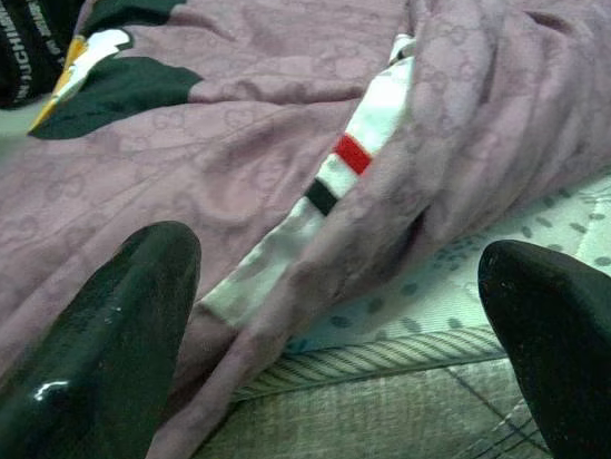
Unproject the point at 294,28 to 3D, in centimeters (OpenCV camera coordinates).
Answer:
(-0.8, -14.2, 31.6)

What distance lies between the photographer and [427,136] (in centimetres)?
16.1

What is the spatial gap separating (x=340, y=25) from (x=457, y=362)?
25.4 centimetres

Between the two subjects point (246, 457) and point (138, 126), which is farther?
point (138, 126)

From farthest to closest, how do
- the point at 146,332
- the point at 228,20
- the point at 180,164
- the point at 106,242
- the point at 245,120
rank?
the point at 228,20, the point at 245,120, the point at 180,164, the point at 106,242, the point at 146,332

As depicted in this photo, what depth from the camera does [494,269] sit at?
0.096 metres

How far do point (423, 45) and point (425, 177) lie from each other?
0.058 m

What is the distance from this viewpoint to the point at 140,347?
71 mm

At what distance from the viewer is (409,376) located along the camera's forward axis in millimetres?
161

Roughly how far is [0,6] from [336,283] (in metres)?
1.042

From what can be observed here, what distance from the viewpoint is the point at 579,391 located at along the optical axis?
0.066 m

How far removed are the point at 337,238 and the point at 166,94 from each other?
0.445 ft

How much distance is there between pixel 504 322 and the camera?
3.57 inches

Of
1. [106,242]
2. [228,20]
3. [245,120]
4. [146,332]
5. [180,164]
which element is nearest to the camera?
[146,332]

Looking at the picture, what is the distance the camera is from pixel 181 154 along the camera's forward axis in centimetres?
18.5

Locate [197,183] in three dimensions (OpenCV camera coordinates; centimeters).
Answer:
(-4.0, -1.7, 16.7)

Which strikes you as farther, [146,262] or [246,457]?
[246,457]

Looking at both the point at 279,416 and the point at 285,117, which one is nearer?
the point at 279,416

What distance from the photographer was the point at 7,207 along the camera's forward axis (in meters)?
0.182

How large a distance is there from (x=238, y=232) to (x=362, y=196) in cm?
4.3

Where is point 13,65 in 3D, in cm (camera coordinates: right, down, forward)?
(-59.7, -33.7, 92.7)

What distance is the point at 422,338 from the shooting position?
0.164 meters

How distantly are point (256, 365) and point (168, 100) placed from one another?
0.149m
